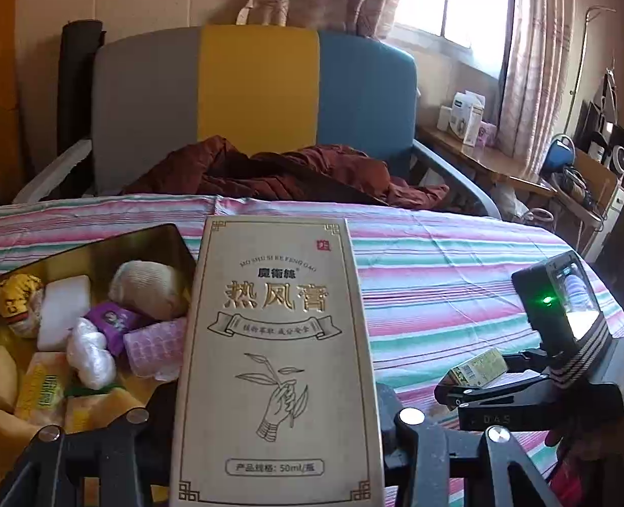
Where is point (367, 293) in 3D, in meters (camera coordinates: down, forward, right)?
(0.047, 0.367, 0.067)

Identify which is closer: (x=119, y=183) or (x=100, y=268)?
(x=100, y=268)

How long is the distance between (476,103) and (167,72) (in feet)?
3.960

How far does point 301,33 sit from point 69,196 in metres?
0.974

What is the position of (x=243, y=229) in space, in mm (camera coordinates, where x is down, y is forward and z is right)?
(-9, 116, -26)

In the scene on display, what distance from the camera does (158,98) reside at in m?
0.809

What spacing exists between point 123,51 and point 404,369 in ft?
3.735

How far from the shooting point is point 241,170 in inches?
24.52

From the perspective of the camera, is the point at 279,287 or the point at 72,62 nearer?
the point at 279,287

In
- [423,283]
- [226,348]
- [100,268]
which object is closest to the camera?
[226,348]

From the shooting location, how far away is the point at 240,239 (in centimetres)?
11.2

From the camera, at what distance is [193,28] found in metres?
0.767

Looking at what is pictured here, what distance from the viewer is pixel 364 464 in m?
0.065

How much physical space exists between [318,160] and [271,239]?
558mm

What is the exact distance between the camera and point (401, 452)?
0.069 m

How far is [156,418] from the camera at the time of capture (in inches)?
2.80

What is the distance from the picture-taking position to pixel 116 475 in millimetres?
45

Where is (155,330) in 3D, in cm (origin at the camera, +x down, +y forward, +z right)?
(6.4, 22.8, -12.8)

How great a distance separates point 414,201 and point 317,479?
619 millimetres

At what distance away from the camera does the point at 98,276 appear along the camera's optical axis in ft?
0.982

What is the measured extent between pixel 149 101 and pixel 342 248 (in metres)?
0.988

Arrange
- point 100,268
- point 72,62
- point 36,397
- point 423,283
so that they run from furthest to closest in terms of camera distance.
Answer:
point 72,62 > point 423,283 > point 100,268 > point 36,397
